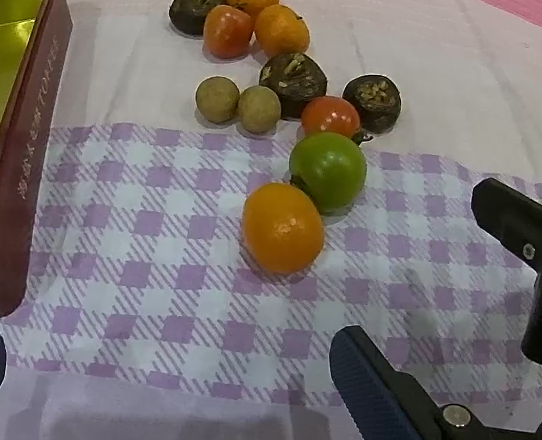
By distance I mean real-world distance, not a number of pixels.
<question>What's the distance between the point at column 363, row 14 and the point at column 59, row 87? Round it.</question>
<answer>24 cm</answer>
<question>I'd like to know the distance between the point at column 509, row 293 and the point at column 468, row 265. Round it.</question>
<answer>3 cm</answer>
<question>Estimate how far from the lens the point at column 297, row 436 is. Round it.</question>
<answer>15 cm</answer>
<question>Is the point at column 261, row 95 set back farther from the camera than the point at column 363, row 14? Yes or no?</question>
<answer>No</answer>
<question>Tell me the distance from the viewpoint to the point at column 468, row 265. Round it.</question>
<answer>20 cm</answer>
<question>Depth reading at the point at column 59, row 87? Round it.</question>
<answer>22 cm</answer>
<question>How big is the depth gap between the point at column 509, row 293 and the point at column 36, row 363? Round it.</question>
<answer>5 cm</answer>
